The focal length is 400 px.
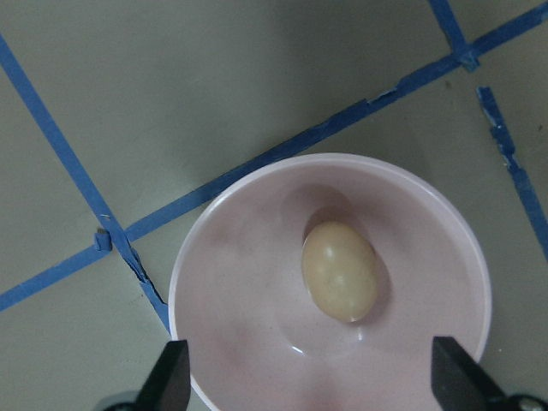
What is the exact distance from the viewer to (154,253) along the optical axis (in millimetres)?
250

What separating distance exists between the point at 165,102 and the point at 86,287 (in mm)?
128

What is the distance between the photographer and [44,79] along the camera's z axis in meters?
0.23

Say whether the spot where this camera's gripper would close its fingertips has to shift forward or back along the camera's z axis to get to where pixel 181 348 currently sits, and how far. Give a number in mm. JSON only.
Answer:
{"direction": "back", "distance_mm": 23}

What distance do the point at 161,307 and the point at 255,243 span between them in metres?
0.08

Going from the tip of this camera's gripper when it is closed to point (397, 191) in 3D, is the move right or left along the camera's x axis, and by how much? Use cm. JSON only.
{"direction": "right", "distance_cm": 4.7}

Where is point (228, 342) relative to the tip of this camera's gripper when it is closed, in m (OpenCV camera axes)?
(-0.039, 0.017, 0.057)

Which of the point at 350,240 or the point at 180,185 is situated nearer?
the point at 350,240

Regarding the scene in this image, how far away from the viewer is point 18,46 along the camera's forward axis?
0.754 ft

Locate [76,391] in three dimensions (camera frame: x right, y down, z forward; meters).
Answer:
(-0.135, 0.125, 0.264)

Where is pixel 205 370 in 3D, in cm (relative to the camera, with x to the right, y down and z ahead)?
(-3.5, 8.1, 19.5)

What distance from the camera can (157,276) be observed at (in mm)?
253

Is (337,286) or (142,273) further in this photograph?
(142,273)

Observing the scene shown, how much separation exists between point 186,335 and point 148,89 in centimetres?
14.2

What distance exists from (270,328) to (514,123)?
0.19 m

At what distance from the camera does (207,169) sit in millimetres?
241

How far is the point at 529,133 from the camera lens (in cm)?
23.6

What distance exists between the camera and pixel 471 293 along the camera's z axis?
7.47 inches

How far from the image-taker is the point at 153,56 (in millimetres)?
231

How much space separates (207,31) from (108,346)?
208 mm

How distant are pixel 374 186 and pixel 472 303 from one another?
7.3 cm

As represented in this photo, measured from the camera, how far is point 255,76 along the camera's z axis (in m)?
0.23

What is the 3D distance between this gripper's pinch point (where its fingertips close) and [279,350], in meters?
0.09

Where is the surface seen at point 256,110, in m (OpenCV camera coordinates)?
(-0.013, -0.056, 0.236)
